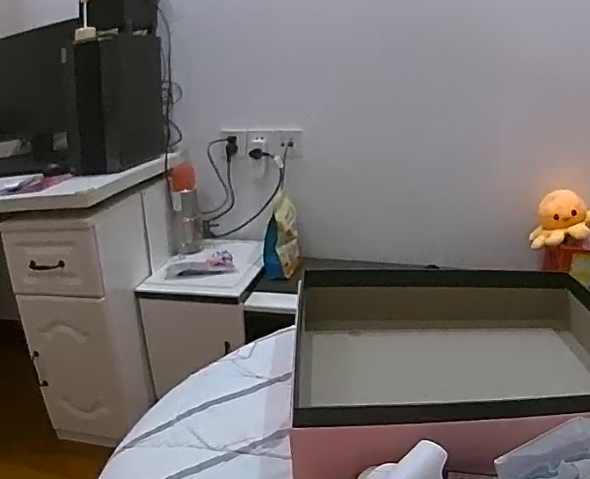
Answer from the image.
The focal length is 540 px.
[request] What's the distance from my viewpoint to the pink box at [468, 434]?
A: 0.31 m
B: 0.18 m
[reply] A
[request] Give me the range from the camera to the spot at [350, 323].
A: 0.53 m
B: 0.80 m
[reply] A
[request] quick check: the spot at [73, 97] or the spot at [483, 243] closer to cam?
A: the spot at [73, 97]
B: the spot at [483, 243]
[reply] A
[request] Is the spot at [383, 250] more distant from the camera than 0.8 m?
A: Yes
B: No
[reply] A
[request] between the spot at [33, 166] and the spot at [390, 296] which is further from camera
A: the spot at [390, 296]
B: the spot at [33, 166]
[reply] B
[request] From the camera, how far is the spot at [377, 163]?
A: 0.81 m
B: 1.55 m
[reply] B
